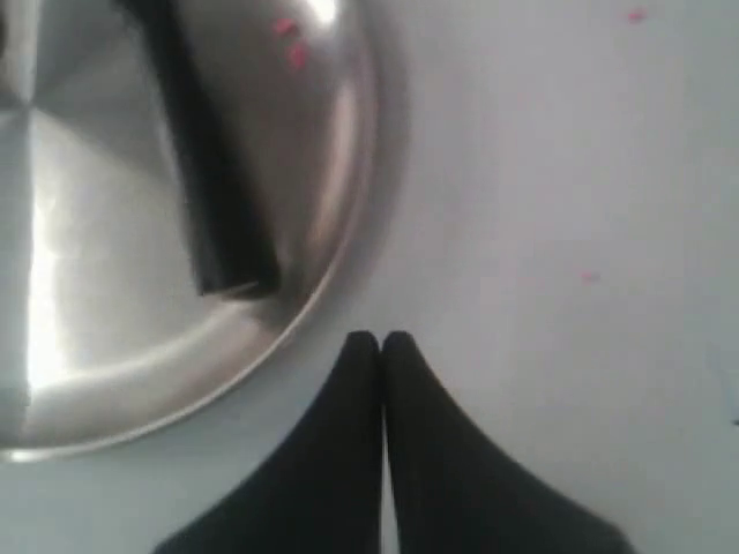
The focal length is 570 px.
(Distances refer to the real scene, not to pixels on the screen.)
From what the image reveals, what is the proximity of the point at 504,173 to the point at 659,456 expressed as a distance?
0.12 m

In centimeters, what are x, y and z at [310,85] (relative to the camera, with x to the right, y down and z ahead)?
(-2.3, -6.7, 22.8)

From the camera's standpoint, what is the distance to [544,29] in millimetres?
223

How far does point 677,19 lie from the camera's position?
22.4 centimetres

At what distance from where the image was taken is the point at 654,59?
22.0 centimetres

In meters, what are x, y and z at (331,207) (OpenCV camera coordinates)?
(-0.014, -0.018, 0.222)

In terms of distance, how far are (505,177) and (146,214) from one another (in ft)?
0.47

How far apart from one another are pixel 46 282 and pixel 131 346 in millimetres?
43

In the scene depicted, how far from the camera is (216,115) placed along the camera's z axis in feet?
0.73

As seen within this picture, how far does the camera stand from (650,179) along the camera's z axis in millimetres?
214

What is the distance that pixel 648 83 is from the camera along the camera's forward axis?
219mm

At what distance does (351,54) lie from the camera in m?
0.23

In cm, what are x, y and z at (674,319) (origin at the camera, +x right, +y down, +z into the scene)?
(11.2, 2.5, 21.0)

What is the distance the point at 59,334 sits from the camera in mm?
219

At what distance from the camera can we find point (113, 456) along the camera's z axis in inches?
8.49

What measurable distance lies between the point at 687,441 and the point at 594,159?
10.9 centimetres

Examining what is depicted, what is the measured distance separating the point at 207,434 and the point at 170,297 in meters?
0.05

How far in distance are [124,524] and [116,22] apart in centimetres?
20.0
